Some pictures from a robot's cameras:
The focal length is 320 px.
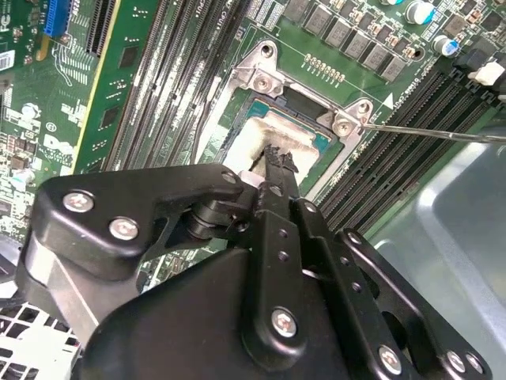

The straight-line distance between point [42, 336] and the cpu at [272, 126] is 9 inches.
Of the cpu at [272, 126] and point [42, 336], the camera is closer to the cpu at [272, 126].
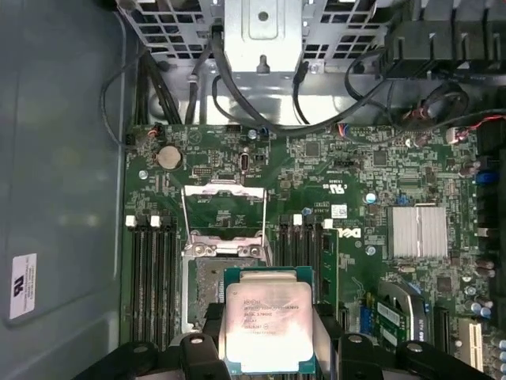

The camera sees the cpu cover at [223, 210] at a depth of 11 inches.
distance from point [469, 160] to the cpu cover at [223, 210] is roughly 9 inches
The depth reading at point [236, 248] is 10 inches.
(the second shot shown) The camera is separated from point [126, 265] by 10 inches.
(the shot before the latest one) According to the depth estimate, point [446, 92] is 6 inches from the camera.
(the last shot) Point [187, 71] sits 12 inches from the camera.
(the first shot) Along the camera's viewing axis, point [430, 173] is 7 inches out.
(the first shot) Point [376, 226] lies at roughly 8 inches from the camera.
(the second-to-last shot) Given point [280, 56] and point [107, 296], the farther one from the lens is point [280, 56].
